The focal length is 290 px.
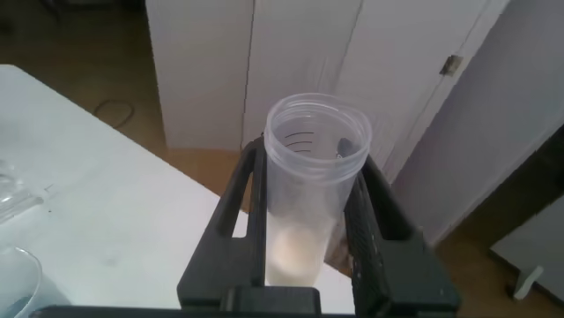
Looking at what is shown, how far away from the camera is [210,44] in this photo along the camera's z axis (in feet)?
3.80

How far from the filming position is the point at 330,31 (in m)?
0.95

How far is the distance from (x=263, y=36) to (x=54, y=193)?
0.90 m

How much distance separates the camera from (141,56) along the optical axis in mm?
2262

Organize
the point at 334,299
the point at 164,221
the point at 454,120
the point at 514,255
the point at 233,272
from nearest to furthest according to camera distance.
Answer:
1. the point at 233,272
2. the point at 334,299
3. the point at 164,221
4. the point at 454,120
5. the point at 514,255

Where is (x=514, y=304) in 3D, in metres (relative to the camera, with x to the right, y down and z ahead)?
(0.954, 0.577, 1.154)

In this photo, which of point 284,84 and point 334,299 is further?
point 284,84

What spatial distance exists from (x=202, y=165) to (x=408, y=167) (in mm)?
982

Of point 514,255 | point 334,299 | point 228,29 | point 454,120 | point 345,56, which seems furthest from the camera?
point 514,255

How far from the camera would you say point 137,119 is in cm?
172.5

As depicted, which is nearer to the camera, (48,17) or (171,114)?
(171,114)

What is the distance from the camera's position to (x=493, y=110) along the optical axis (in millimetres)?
742

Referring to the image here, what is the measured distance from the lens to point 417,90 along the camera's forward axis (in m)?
0.67

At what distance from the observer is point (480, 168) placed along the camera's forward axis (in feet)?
2.66

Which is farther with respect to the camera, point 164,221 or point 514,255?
point 514,255

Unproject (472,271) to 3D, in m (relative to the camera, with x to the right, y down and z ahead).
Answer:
(0.841, 0.476, 1.236)

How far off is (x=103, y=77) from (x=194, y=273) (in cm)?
236.6

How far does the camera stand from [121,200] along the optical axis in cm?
44.0

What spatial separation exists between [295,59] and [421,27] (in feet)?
1.69

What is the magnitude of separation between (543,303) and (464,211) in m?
0.72

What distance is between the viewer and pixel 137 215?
0.43 meters

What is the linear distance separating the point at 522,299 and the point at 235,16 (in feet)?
5.32

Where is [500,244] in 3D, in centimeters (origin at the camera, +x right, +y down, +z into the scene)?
(96.5, 35.7, 123.5)
